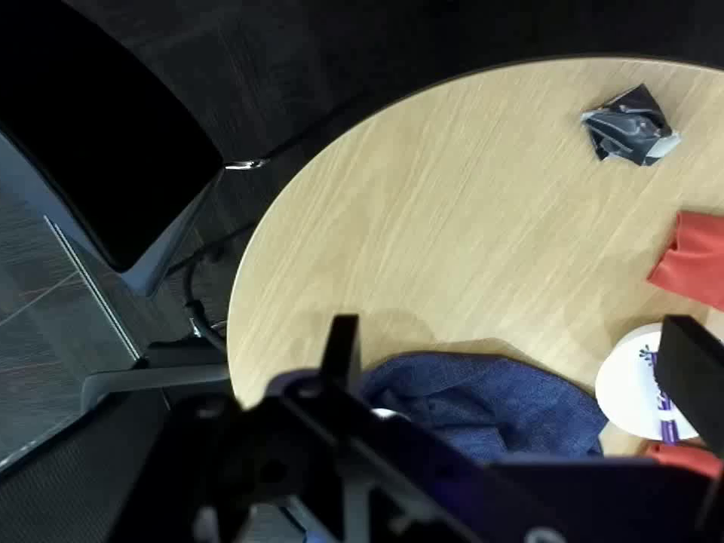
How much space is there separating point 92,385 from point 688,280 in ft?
3.37

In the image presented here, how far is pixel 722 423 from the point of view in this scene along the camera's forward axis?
123 mm

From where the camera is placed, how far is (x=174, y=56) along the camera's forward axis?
1.40 meters

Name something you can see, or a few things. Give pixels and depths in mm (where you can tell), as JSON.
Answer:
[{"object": "marker", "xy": [666, 415]}, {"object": "crumpled dark wrapper", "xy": [631, 126], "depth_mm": 476}]

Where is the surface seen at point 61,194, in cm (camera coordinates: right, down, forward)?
(-32.9, -8.4, 63.7)

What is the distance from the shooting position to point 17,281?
1.86 meters

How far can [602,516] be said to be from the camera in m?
0.08

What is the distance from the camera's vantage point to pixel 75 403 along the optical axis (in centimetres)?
208.9

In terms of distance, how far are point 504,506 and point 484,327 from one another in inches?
23.60

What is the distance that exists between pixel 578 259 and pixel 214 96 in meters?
1.12

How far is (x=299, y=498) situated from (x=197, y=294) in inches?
66.35

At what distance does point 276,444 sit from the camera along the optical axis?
0.11 meters

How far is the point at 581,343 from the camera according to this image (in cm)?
63.1

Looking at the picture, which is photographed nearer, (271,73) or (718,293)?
(718,293)

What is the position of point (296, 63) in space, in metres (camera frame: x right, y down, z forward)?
(-0.155, -0.496, 1.338)

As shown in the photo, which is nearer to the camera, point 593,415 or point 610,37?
point 593,415

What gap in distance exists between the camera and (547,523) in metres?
0.07

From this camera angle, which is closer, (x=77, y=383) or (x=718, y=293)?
(x=718, y=293)
